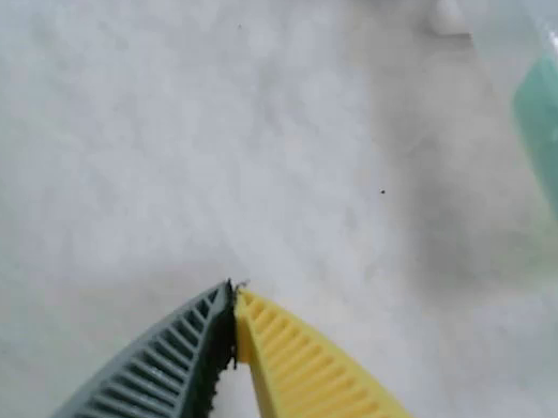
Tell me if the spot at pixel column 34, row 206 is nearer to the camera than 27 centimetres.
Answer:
Yes
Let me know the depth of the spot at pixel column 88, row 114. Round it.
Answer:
The spot at pixel column 88, row 114 lies at roughly 17 centimetres from the camera.
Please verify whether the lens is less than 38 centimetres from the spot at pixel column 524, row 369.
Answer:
Yes
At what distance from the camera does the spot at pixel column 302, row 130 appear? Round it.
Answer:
Measured from the camera, the spot at pixel column 302, row 130 is 17 centimetres away.
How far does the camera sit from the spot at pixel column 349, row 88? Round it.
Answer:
The spot at pixel column 349, row 88 has a depth from the camera of 17 centimetres.
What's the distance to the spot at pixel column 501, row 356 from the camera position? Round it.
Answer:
In this image, the depth of the spot at pixel column 501, row 356 is roughly 15 centimetres.
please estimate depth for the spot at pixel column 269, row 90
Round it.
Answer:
The spot at pixel column 269, row 90 lies at roughly 17 centimetres from the camera.
